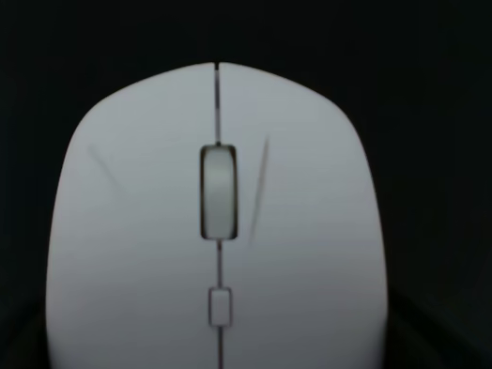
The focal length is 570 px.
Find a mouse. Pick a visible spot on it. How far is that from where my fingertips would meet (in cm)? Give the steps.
Where the fingertips would meet: at (218, 303), depth ≈ 12.4 cm
Mouse: at (217, 260), depth ≈ 9.6 cm
Ahead = object depth - fingertip depth = 9.6 - 12.4 = -2.8 cm
Right of the fingertips ≈ -0.1 cm
Down from the fingertips ≈ -1.4 cm
Total distance = √(ahead² + right² + down²) = √((-2.8)² + (-0.1)² + (-1.4)²) = 3.1 cm
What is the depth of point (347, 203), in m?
0.101
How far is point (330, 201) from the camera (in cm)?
10.0
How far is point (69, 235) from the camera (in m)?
0.098
